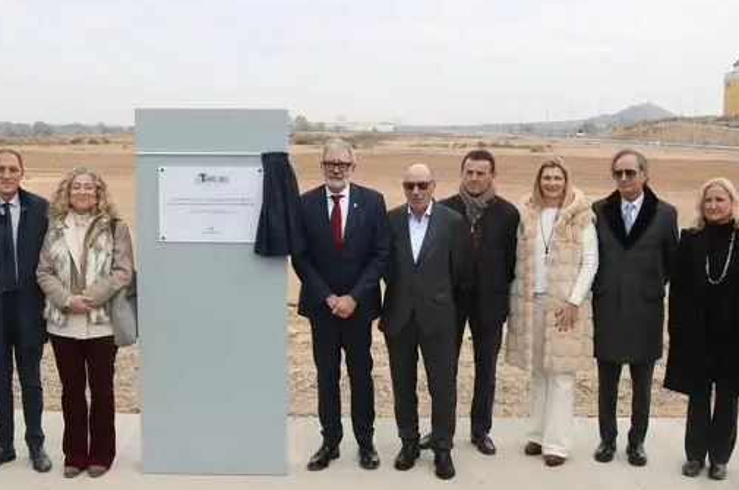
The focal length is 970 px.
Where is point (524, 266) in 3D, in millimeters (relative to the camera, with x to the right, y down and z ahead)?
(930, 132, 5895)

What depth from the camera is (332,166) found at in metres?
5.50

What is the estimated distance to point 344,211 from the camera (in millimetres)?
5560

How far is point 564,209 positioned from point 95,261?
8.97ft

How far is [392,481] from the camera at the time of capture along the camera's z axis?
5.52 metres

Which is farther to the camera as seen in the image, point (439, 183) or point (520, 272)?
point (439, 183)

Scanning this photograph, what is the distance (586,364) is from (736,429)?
101 cm

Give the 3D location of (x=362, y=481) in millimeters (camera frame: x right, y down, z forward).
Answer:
(-44, 1346, 5505)

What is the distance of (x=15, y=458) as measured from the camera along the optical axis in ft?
18.7

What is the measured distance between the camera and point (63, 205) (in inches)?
212

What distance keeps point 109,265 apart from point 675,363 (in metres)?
3.33

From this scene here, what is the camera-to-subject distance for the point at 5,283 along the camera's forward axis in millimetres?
5334

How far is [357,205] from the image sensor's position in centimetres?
554

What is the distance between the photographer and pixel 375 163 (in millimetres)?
42590

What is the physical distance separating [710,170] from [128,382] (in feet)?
112

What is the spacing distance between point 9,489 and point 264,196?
215 centimetres

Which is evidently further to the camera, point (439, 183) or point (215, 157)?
point (439, 183)

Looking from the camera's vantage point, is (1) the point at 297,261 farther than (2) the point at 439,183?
No

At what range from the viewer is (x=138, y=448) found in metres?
5.99

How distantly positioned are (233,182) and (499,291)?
5.72ft

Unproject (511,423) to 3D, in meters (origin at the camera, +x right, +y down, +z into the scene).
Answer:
(0.96, 1.21, 6.65)
